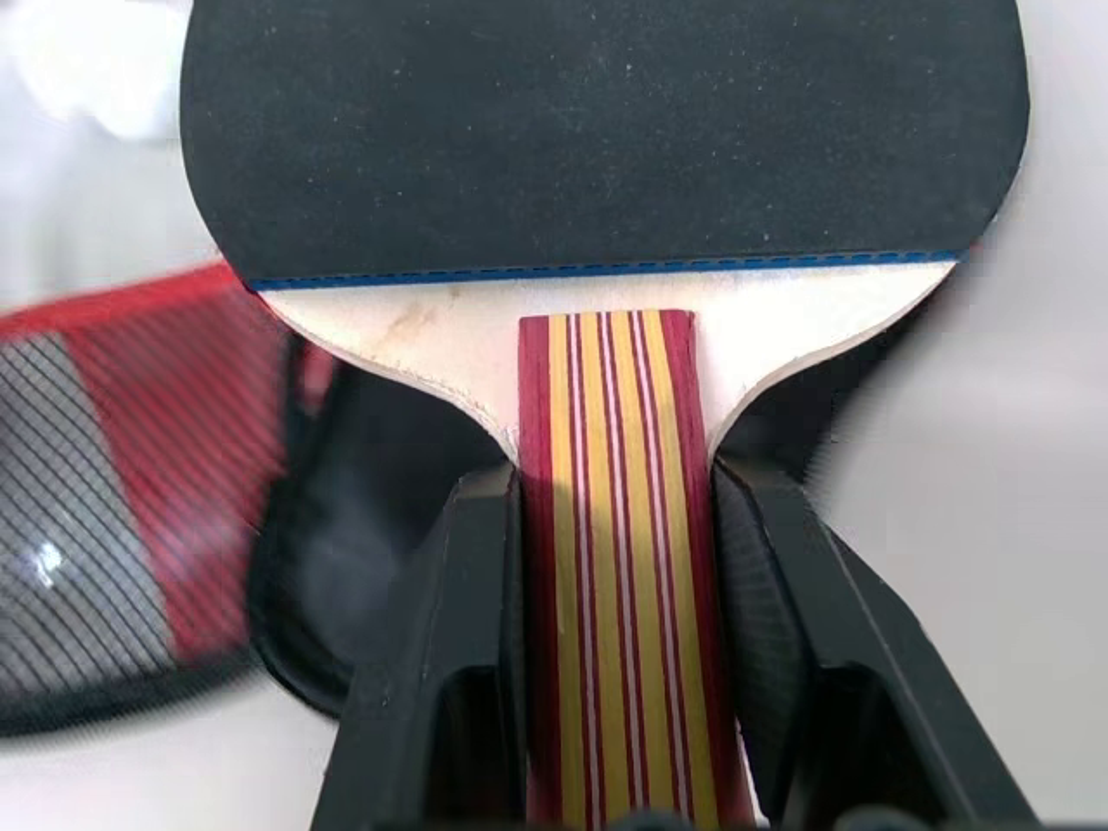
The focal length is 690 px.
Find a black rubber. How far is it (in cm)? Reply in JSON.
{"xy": [386, 139], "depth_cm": 11.5}
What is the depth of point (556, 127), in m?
0.113
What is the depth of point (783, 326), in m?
0.101
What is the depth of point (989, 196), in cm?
10.7
